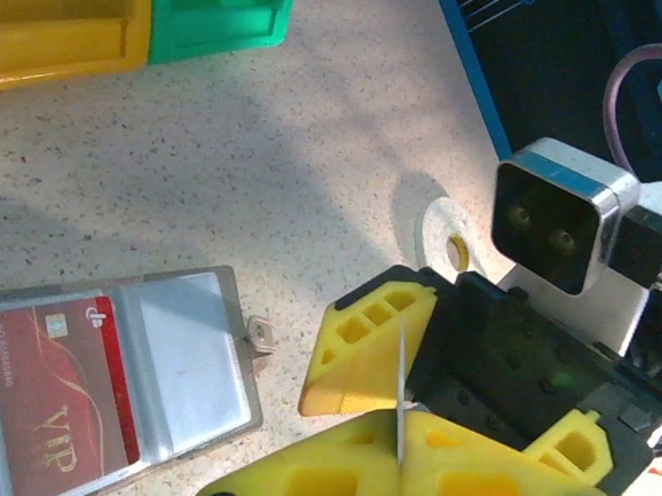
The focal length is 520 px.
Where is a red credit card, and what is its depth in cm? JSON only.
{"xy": [68, 432], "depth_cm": 23.8}
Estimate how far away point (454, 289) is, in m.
0.215
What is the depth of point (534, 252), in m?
0.185
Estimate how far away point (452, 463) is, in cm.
7.1
